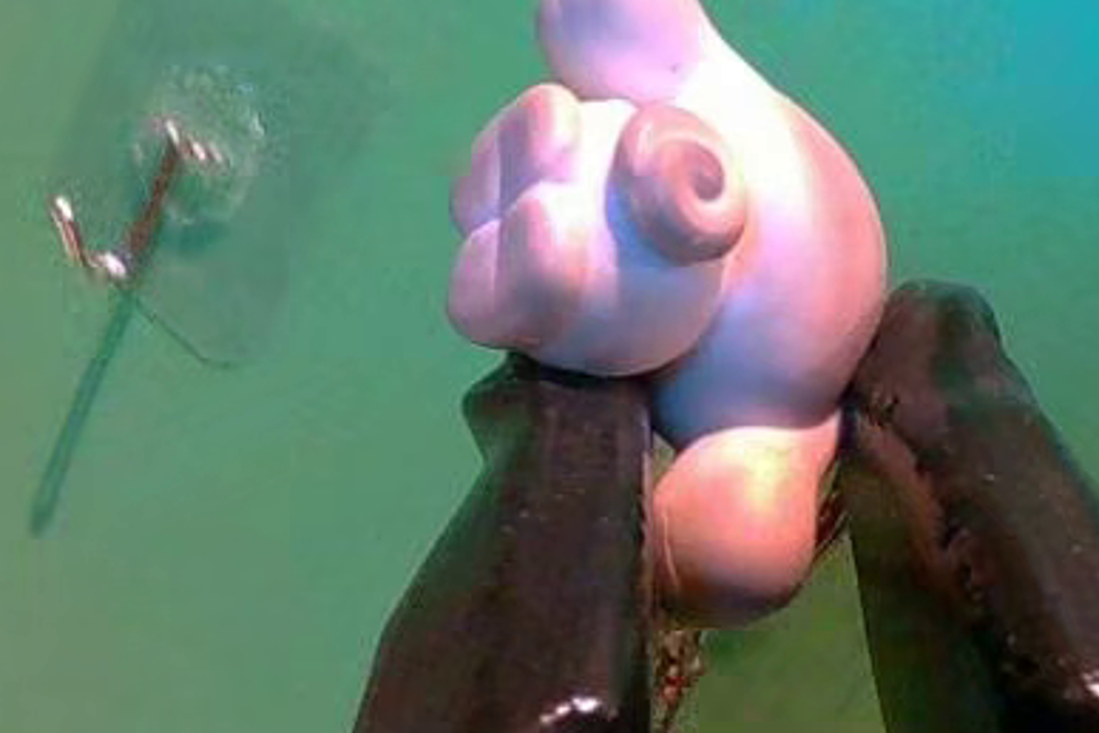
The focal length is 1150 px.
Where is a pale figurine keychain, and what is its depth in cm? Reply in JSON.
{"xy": [663, 220], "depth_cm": 8.0}
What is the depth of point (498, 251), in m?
0.084
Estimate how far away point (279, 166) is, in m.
0.151
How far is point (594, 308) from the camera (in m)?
0.082
